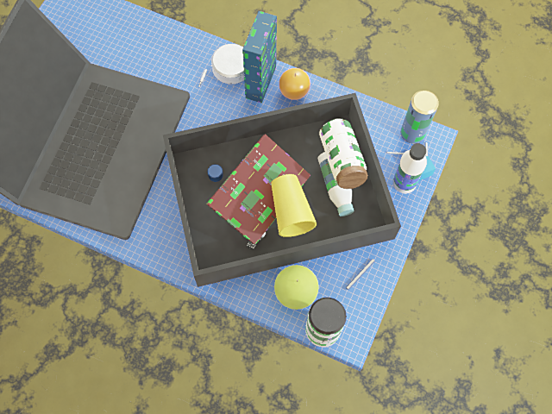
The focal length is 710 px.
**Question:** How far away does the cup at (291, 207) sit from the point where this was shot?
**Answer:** 130 cm from the camera.

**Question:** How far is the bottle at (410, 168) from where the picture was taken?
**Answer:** 135 cm from the camera.

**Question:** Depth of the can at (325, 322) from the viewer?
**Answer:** Close to 122 cm.

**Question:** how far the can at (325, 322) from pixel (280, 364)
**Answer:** It's about 91 cm.

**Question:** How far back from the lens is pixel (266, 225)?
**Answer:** It's 137 cm away.

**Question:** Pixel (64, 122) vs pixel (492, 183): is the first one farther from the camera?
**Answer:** No.

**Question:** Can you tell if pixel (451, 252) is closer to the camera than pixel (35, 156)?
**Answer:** No.

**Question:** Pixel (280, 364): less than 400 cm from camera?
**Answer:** Yes.

